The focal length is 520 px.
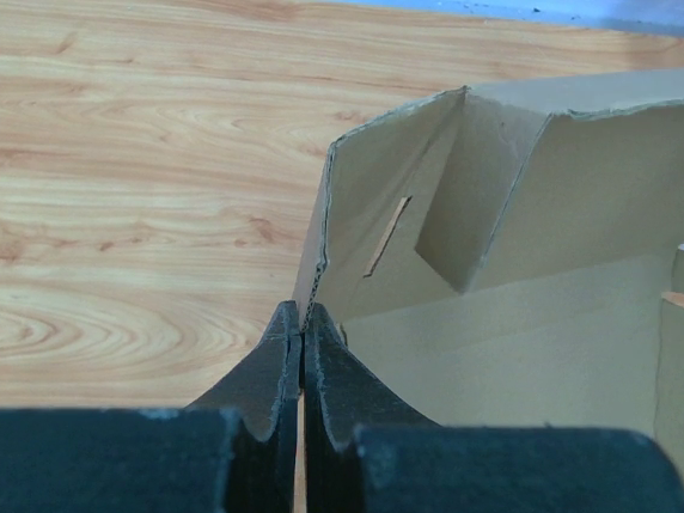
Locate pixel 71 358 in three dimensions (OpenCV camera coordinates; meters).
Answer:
(-0.178, 0.067, 0.328)

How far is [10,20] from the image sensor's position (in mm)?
433

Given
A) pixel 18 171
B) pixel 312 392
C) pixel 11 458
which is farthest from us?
pixel 18 171

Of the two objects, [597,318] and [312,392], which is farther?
[597,318]

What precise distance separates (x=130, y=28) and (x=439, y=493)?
50.3 centimetres

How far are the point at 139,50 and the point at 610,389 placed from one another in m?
0.435

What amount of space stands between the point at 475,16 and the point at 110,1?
0.335 m

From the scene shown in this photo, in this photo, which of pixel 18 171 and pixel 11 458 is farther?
pixel 18 171

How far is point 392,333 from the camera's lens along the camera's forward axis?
240mm

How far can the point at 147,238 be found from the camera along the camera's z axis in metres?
0.366

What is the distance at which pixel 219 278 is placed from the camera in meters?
0.360

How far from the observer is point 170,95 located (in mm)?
418

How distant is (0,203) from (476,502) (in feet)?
1.401

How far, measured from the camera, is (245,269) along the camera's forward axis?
1.198ft

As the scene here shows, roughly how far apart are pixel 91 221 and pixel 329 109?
0.207 meters

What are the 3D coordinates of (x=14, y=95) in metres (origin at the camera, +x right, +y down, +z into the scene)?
(-0.268, -0.133, 0.403)

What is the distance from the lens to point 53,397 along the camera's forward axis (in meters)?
0.317

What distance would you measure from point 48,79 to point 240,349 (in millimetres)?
284

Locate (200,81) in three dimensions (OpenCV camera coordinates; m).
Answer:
(-0.120, -0.147, 0.426)

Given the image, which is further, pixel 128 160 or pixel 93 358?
pixel 128 160

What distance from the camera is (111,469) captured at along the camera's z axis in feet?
0.099

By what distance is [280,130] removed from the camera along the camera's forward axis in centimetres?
41.4

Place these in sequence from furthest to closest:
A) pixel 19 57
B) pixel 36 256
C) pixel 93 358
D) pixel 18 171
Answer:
pixel 19 57, pixel 18 171, pixel 36 256, pixel 93 358
